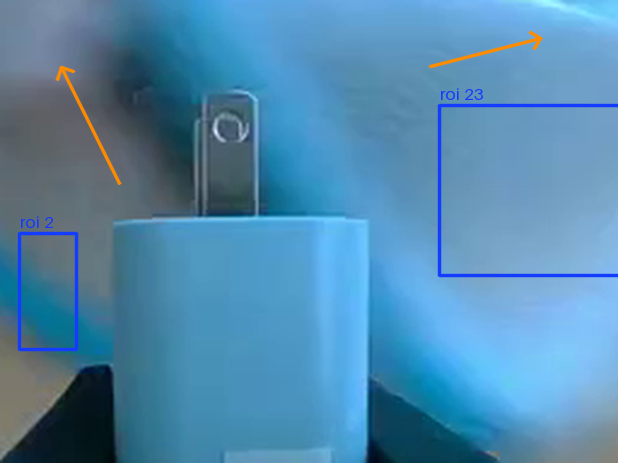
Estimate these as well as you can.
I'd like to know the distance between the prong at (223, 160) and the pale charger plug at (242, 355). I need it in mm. approx. 24 mm
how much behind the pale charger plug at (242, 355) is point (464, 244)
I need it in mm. approx. 163 mm
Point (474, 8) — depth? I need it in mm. approx. 275 mm
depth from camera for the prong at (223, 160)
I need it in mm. approx. 86 mm
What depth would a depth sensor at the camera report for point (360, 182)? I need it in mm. approx. 249 mm
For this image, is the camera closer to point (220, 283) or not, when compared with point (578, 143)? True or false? true
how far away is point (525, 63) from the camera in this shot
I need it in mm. approx. 262 mm
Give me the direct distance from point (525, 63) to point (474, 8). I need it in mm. approx. 28 mm
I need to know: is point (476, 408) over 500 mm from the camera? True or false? false
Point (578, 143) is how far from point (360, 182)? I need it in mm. approx. 62 mm
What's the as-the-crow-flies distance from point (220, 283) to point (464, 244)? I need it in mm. approx. 170 mm
